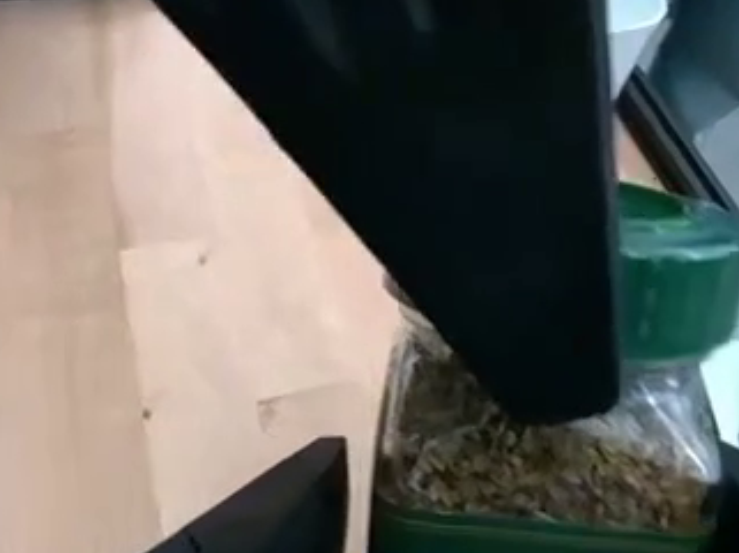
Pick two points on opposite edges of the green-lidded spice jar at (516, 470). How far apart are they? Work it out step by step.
Real size ≈ 4.1 cm
Edge pixels: (375, 450), (715, 499)
Apparent size = sqrt((715 - 375)^2 + (499 - 450)^2) = 344 px
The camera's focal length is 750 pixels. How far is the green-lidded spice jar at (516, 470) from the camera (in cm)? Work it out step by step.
Distance = focal length * real size / apparent size = 750 * 4.1 / 344 = 8.9 cm
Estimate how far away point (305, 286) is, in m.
0.365
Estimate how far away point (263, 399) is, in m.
0.329
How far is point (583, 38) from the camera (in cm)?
6.2
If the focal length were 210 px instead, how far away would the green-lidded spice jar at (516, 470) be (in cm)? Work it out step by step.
Distance = focal length * real size / apparent size = 210 * 4.1 / 344 = 2.5 cm
